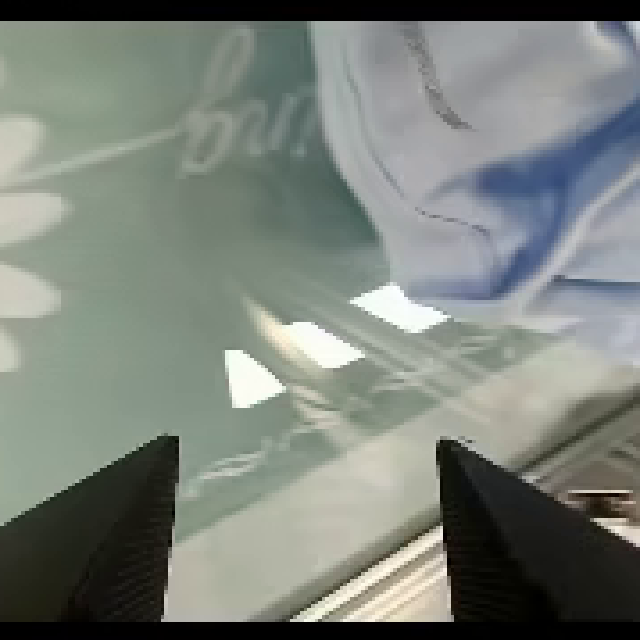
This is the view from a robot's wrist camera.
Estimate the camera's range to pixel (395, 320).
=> 30.4 centimeters
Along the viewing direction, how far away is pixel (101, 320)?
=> 24.2 centimeters
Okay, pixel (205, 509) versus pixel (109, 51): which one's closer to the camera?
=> Pixel (109, 51)
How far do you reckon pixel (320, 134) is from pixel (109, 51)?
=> 7.0 centimeters
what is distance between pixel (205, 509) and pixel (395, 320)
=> 9.2 centimeters
